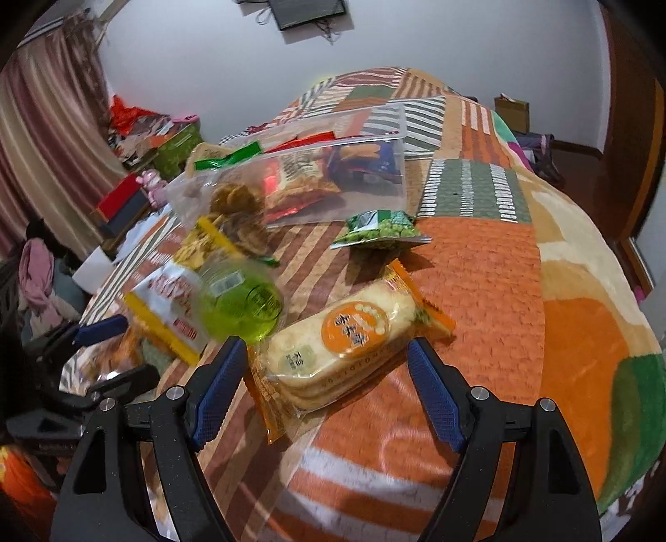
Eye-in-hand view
Give me the range from the camera to the point at (259, 113).
A. 383.1 cm
B. 234.4 cm
C. 143.4 cm
D. 626.2 cm
C
What depth does the camera see the point at (388, 247) at?
A. 34.4 cm
B. 16.5 cm
C. 71.8 cm
B
From the camera, how far is the point at (198, 240)?
A. 16.6 cm
B. 8.8 cm
C. 4.6 cm
A
